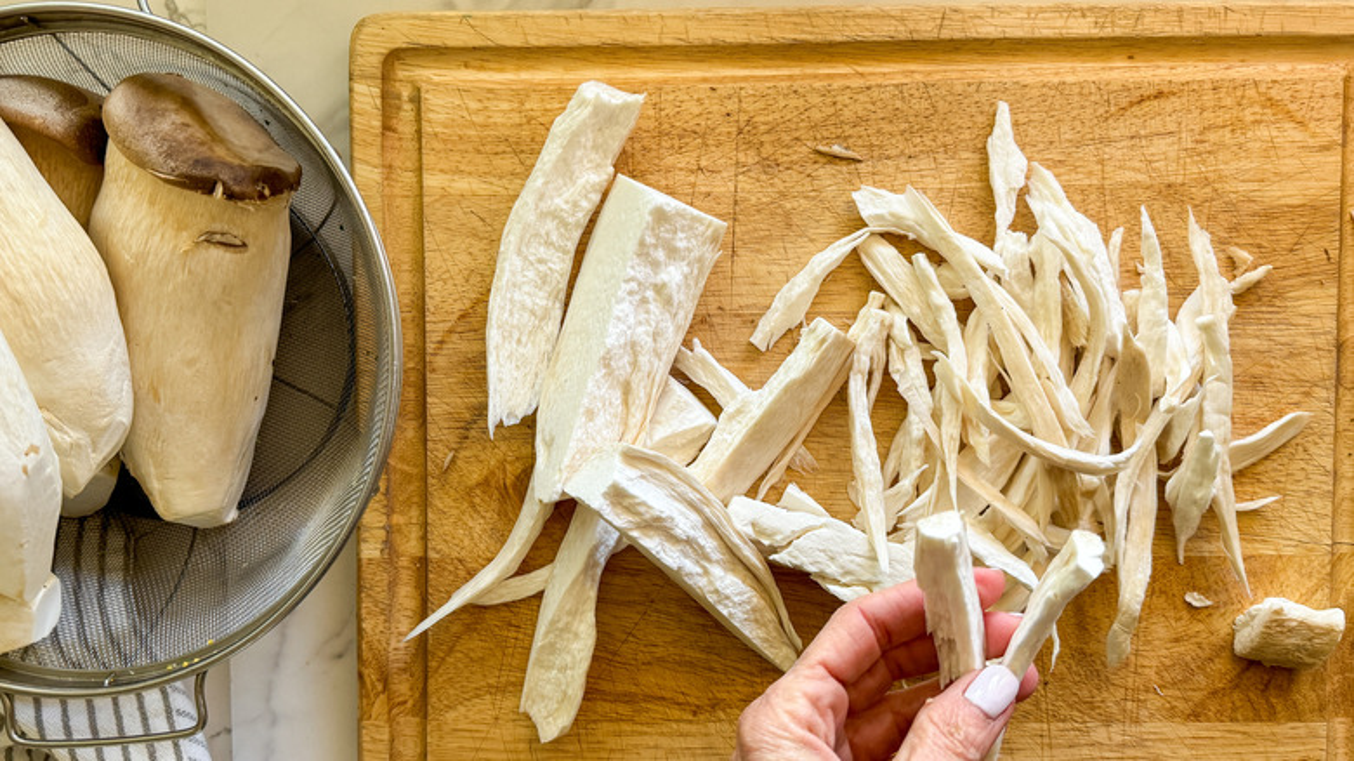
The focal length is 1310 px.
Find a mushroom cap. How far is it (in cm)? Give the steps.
Position in the image: (197, 139)
Opposite edges: (108, 98), (299, 185)
Size in pixels = √((299 − 108)² + (185 − 98)²) = 210 px
Real size ≈ 6.5 cm
Depth = focal length × real size ÷ size in pixels = 1310 × 6.5 ÷ 210 = 40.5 cm
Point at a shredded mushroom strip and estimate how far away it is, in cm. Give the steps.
Position in the image: (950, 595)
Opposite edges: (936, 515), (962, 674)
Size in pixels = √((962 − 936)² + (674 − 515)²) = 161 px
Real size ≈ 4.7 cm
Depth = focal length × real size ÷ size in pixels = 1310 × 4.7 ÷ 161 = 38.2 cm
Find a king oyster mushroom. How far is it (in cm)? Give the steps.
Position in the image: (195, 282)
Opposite edges: (181, 77), (202, 525)
Size in pixels = √((202 − 181)² + (525 − 77)²) = 448 px
Real size ≈ 14.3 cm
Depth = focal length × real size ÷ size in pixels = 1310 × 14.3 ÷ 448 = 41.8 cm
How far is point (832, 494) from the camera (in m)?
0.48
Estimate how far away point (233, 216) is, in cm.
41.0
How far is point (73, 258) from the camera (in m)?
0.41
